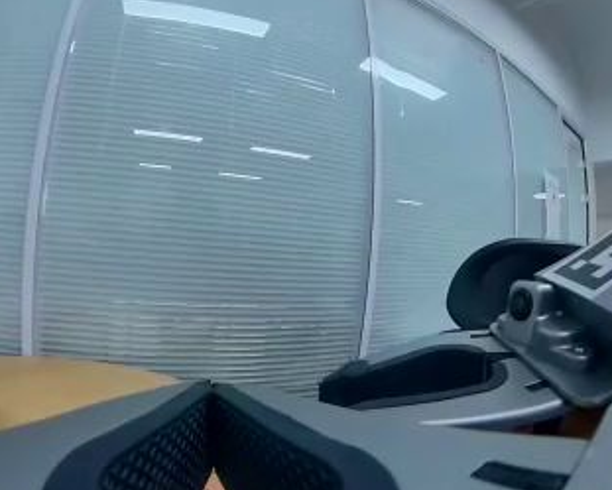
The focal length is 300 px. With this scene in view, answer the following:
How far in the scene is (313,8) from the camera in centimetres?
102.1

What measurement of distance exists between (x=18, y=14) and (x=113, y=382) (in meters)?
1.176

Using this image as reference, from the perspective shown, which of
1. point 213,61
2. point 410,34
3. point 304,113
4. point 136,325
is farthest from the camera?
point 410,34

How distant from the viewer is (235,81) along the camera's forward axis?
2.848 feet

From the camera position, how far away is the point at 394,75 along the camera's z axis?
1209 mm

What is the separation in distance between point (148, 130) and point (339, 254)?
0.749m

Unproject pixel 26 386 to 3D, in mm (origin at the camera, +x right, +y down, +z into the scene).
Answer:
(-586, 334, 433)

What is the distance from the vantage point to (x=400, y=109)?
121.7 cm

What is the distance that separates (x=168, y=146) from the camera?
2.532ft

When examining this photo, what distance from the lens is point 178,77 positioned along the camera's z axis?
0.776 metres

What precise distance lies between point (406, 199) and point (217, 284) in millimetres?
816

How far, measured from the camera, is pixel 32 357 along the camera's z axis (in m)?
0.560

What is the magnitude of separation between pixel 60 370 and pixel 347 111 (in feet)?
4.092

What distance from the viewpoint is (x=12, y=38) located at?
0.496m

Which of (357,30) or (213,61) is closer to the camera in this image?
(213,61)

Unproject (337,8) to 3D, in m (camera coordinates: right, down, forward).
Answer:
(0.187, -0.977, 1.077)

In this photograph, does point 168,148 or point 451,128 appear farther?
point 451,128

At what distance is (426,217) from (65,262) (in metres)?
1.332

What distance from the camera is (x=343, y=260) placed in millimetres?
1080

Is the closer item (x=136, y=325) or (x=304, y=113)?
(x=136, y=325)

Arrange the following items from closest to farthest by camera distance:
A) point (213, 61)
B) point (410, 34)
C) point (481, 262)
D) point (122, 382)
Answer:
point (481, 262), point (122, 382), point (213, 61), point (410, 34)

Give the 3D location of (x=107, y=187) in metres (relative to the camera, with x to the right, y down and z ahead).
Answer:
(-0.542, -0.160, 0.688)

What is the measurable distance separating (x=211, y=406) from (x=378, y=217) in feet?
3.631
